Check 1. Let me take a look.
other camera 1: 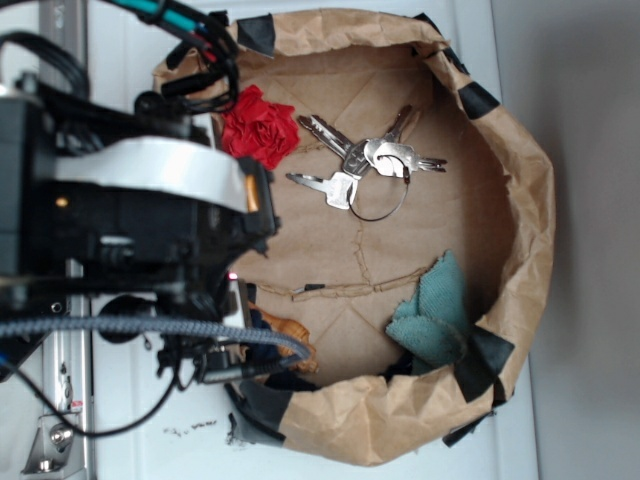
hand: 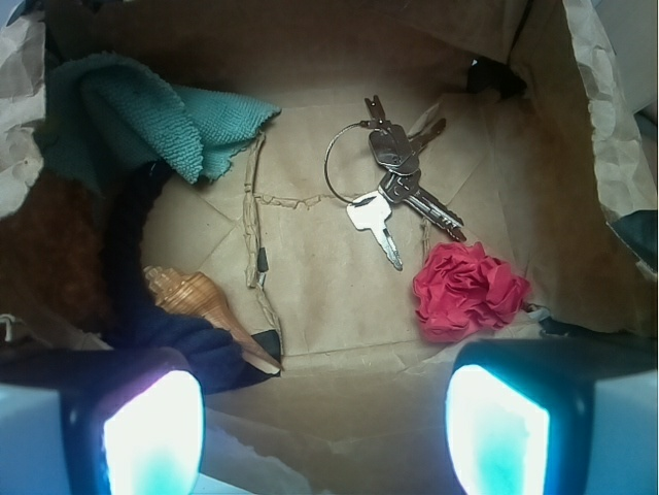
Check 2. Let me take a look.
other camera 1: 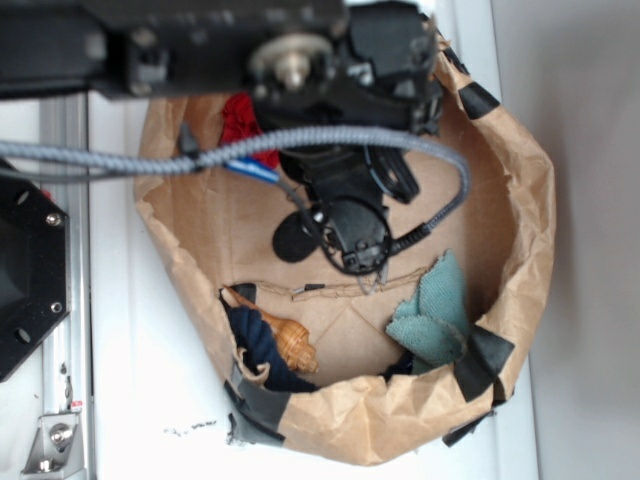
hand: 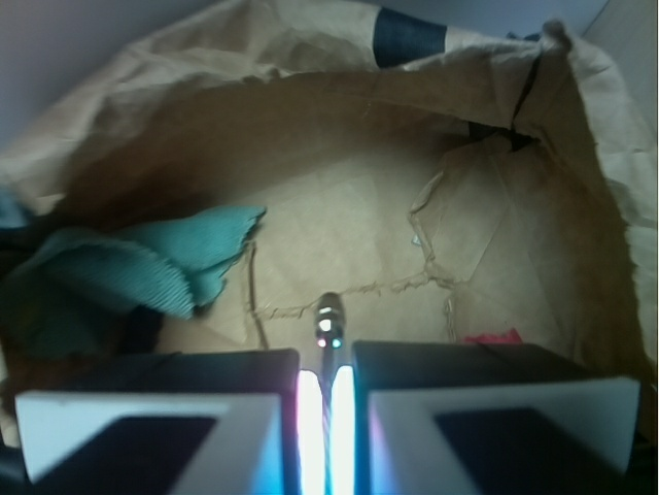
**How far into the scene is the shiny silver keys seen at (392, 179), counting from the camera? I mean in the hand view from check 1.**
20.9 centimetres.

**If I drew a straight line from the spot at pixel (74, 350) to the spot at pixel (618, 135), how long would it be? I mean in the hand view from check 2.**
22.0 centimetres.

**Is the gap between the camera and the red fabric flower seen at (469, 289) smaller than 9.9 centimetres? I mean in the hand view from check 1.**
No.

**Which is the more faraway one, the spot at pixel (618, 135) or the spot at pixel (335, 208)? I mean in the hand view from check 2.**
The spot at pixel (335, 208).

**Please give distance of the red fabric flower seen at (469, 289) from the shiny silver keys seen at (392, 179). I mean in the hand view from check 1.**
8.0 centimetres.

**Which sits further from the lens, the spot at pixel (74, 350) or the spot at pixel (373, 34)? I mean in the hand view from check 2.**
The spot at pixel (74, 350).

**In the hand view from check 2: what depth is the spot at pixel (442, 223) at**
18.6 centimetres.

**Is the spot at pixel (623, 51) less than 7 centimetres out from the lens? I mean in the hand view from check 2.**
No.

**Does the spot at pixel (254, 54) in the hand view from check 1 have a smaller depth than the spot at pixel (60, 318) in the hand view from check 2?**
No.

